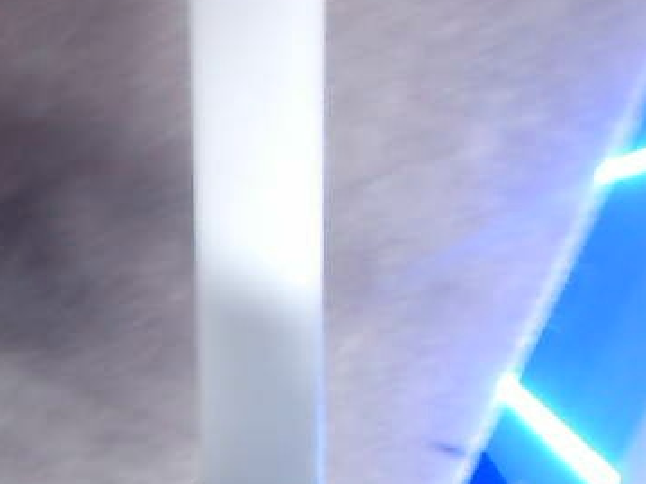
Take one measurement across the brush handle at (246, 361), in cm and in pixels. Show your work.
Physical span ≈ 1.8 cm
Edges: (199, 361), (323, 361)
Span in the image = 323 - 199 = 124 px
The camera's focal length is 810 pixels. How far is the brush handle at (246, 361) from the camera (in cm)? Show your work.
Distance from the camera = focal length * physical span / span in the image = 810 * 1.8 / 124 = 11.8 cm
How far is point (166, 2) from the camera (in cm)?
19.9
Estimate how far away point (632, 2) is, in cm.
20.2
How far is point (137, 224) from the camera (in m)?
0.207
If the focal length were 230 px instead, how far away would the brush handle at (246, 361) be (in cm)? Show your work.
Distance from the camera = focal length * physical span / span in the image = 230 * 1.8 / 124 = 3.3 cm
